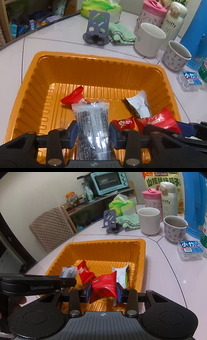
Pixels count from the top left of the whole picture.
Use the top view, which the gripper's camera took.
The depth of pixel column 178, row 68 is 0.361 m.
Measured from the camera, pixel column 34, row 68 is 0.212 m away.
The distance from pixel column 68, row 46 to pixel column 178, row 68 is 0.338 m.
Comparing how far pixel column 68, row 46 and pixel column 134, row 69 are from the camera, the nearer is pixel column 134, row 69.
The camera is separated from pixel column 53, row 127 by 0.217 m.
